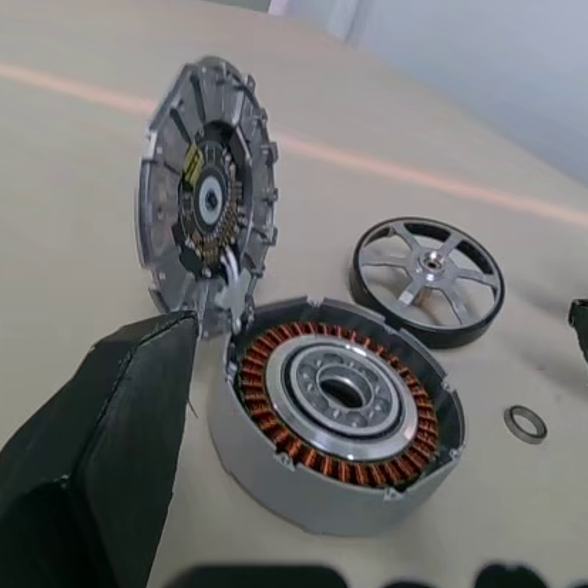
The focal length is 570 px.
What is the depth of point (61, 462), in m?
0.060
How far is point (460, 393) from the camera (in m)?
0.236
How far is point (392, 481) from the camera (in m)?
0.159
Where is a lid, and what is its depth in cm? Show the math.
Position in the image: (205, 228)
Endpoints: (202, 335), (211, 57)
Span in the image = sqrt((211 - 202)^2 + (335 - 57)^2) = 278 px
Physical span ≈ 7.7 cm
Distance = focal length * physical span / span in the image = 570 * 7.7 / 278 = 15.8 cm
